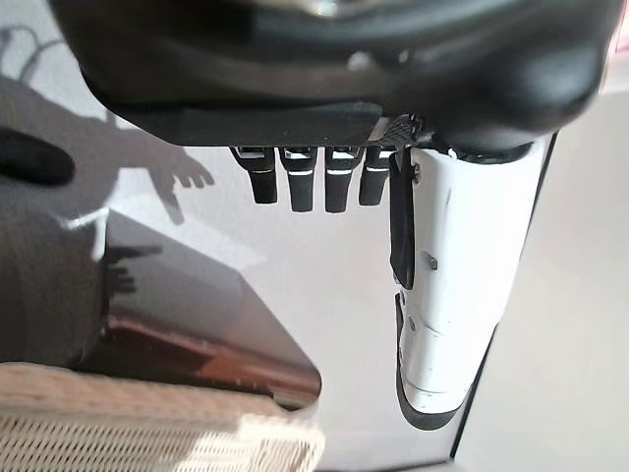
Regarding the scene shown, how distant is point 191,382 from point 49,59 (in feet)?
1.77

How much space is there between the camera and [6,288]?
1.586 feet

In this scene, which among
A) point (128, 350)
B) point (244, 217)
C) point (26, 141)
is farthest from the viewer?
point (244, 217)

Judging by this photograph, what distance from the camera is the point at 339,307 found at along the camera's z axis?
89.8 cm

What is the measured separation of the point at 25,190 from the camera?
1.592ft

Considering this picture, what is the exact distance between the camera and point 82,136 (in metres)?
0.52

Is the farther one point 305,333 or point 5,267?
point 305,333

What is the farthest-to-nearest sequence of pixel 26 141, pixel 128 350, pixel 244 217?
1. pixel 244 217
2. pixel 26 141
3. pixel 128 350

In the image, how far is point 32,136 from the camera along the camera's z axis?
19.00 inches

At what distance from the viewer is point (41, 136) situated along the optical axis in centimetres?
48.9

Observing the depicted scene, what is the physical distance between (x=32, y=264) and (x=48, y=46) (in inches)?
13.32

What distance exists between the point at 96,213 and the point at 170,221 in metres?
0.12

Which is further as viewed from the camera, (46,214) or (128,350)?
(46,214)

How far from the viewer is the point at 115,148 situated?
548mm

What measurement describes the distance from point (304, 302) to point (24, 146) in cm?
61.6

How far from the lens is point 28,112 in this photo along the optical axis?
0.48 meters

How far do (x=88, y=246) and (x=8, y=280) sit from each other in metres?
0.11

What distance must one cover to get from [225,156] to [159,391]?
1.644ft

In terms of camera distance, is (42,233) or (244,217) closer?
(42,233)

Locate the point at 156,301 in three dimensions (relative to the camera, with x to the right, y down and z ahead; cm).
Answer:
(-17.2, 7.3, 32.9)

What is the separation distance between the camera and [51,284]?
20.26 inches

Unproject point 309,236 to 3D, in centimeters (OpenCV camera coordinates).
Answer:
(-3.5, 1.4, 80.9)

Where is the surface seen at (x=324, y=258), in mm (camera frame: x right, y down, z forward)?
(5, 72, 845)
